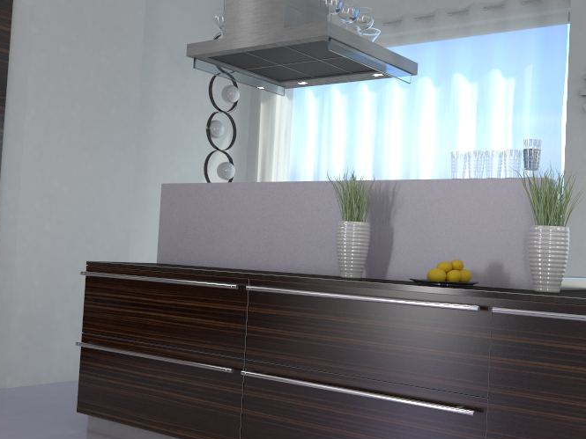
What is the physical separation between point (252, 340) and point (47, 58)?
2.86 m

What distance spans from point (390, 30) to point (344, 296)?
4.60 metres

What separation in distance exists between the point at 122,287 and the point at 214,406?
0.81m

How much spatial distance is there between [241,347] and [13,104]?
2619mm

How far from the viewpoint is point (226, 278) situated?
341 cm

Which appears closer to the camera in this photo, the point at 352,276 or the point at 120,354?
the point at 352,276

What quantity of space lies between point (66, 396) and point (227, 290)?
1.97 metres

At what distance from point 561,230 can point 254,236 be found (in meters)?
1.62

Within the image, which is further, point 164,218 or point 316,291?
point 164,218

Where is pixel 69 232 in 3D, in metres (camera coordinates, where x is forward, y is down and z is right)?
(5.35, 0.09, -1.52)

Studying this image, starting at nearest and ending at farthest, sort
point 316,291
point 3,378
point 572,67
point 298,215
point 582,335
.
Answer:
point 582,335 → point 316,291 → point 298,215 → point 3,378 → point 572,67

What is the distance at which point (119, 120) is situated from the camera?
18.6 ft

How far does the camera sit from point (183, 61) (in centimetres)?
735

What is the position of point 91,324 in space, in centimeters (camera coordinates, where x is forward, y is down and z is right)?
(395, 53, -101)

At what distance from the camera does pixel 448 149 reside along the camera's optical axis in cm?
659

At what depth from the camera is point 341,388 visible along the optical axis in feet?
9.68

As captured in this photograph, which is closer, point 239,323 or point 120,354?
point 239,323

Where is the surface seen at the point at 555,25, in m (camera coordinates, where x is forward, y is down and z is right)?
(6.05, -1.52, 2.05)

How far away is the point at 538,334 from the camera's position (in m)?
2.54

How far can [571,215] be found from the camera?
582 centimetres

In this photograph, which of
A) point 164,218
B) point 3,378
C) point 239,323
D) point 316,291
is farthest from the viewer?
point 3,378

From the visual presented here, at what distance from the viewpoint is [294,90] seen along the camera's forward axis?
761 cm

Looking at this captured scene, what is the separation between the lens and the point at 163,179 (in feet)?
23.5
